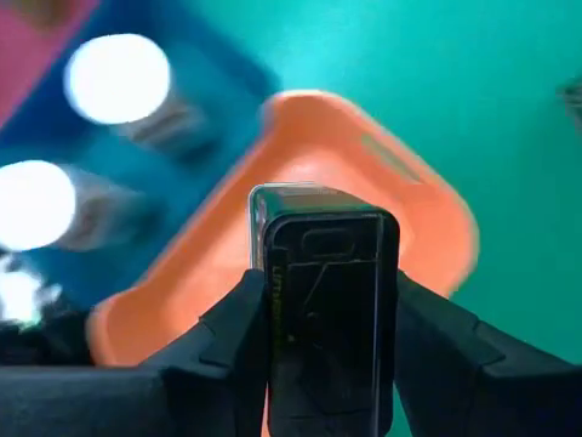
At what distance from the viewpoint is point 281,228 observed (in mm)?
83

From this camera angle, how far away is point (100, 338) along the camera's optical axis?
231mm

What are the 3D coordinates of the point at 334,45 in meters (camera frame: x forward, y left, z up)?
(0.303, -0.033, 0.133)

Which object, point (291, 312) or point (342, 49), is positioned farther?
point (342, 49)

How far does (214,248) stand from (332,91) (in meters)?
0.151

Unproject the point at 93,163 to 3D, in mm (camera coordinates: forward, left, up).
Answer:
(308, 156, 44)

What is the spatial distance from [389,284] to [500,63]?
27.9 cm

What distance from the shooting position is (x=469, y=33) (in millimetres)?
297

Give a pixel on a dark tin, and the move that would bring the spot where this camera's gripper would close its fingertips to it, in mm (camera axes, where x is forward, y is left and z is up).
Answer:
(326, 285), offset (-24, 1, 5)

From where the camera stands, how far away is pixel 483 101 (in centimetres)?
29.7

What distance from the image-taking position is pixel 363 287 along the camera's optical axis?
3.42 inches

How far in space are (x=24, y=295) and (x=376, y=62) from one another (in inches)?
11.87

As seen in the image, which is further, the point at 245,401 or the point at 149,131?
the point at 149,131

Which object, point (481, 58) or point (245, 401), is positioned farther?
point (481, 58)

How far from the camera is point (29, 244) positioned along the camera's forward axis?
196 millimetres

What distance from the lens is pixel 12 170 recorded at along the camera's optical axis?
196 mm

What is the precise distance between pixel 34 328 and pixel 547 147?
0.387m

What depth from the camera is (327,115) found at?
0.238 metres
